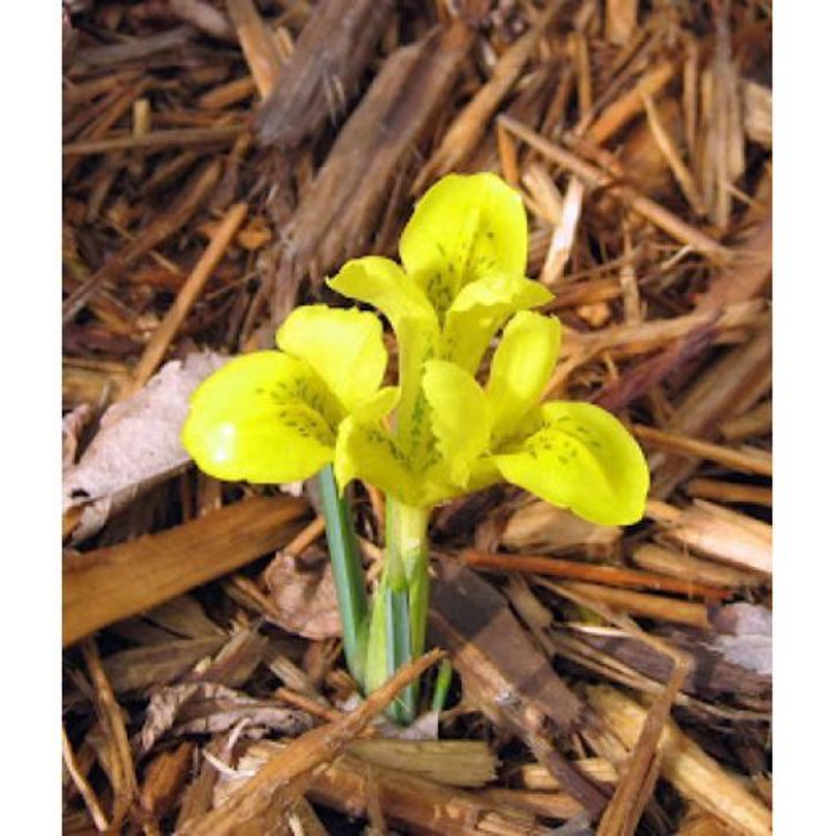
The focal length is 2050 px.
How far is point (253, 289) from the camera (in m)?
0.30
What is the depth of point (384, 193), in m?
0.30
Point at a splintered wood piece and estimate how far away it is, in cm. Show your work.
Location: (368, 158)
Edges: (273, 317), (457, 21)
Apparent size = sqrt((457 - 273)^2 + (317 - 21)^2) = 349 px
Real size: about 5.1 cm
Distance = focal length * real size / apparent size = 2050 * 5.1 / 349 = 30.0 cm
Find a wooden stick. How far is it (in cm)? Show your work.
Location: (589, 572)
Edges: (462, 556), (726, 594)
Apparent size = sqrt((726 - 462)^2 + (594 - 556)^2) = 267 px
Real size: about 3.5 cm
Distance = focal length * real size / apparent size = 2050 * 3.5 / 267 = 26.9 cm
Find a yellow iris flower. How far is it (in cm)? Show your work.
Location: (435, 378)
Edges: (199, 387), (607, 413)
Apparent size = sqrt((607 - 199)^2 + (413 - 387)^2) = 409 px
Real size: about 4.6 cm
Distance = focal length * real size / apparent size = 2050 * 4.6 / 409 = 23.1 cm
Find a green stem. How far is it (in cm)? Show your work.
Location: (400, 604)
Edges: (392, 717), (408, 505)
Apparent size = sqrt((408 - 392)^2 + (717 - 505)^2) = 213 px
Real size: about 2.5 cm
Distance = focal length * real size / apparent size = 2050 * 2.5 / 213 = 24.1 cm
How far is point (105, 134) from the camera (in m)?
0.31
